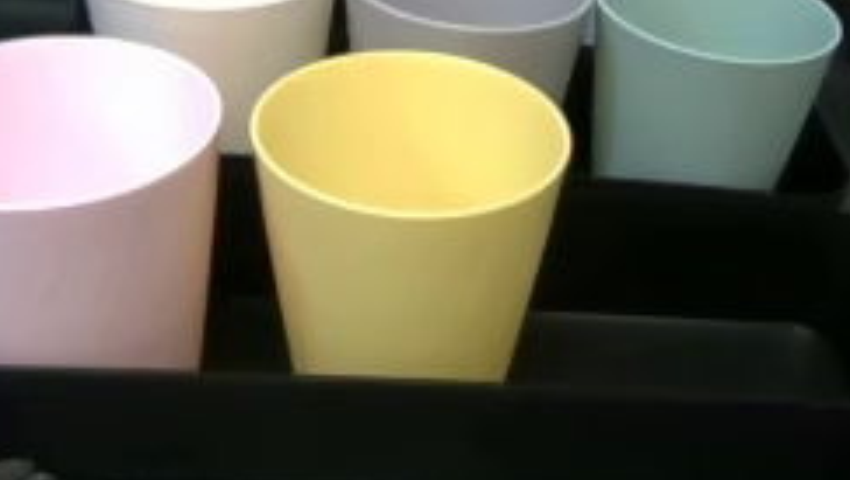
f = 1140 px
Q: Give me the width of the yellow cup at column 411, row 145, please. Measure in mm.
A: about 66mm
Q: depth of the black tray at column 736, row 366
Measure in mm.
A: about 358mm
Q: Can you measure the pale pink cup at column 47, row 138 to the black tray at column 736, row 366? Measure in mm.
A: about 211mm
